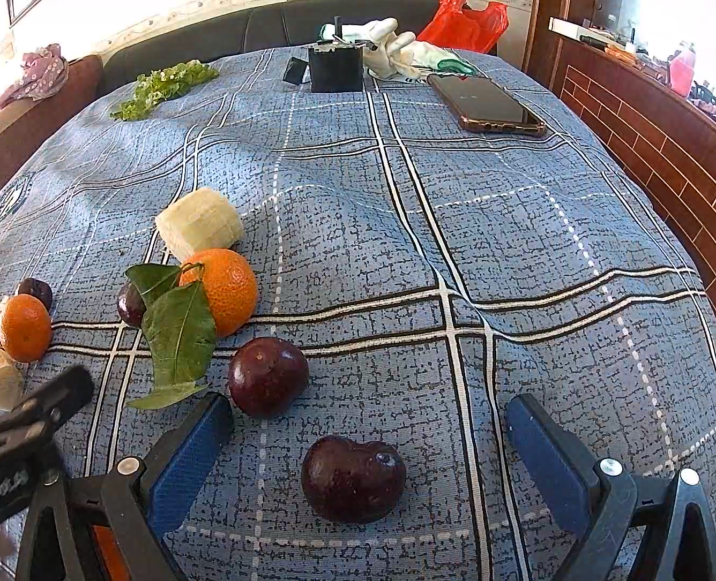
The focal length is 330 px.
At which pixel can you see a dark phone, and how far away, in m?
(487, 105), 0.245 m

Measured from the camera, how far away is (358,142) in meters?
0.22

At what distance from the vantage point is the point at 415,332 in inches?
4.67

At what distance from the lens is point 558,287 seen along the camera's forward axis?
5.05 inches

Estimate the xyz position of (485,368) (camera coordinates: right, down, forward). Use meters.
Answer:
(0.045, 0.027, 0.108)

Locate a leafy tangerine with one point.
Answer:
(224, 290)

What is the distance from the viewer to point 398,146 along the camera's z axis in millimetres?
211

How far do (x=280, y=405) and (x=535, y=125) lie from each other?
10.93 inches

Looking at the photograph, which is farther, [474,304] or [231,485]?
[474,304]

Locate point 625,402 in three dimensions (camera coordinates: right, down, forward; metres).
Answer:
(0.103, 0.043, 0.090)

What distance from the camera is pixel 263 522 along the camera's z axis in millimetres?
83

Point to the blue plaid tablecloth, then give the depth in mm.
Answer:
(535, 253), 141 mm

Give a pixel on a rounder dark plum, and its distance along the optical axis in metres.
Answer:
(268, 376), 0.098 metres

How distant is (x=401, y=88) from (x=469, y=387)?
0.32 metres

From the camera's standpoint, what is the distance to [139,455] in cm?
9.6

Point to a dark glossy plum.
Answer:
(353,477)

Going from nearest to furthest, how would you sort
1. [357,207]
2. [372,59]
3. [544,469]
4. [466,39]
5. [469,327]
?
[544,469] → [469,327] → [357,207] → [372,59] → [466,39]

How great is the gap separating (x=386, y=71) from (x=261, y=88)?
148 millimetres

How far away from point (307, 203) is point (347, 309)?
0.06 m

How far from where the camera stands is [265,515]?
0.09 metres

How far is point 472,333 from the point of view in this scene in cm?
11.3

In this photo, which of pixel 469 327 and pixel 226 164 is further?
pixel 226 164
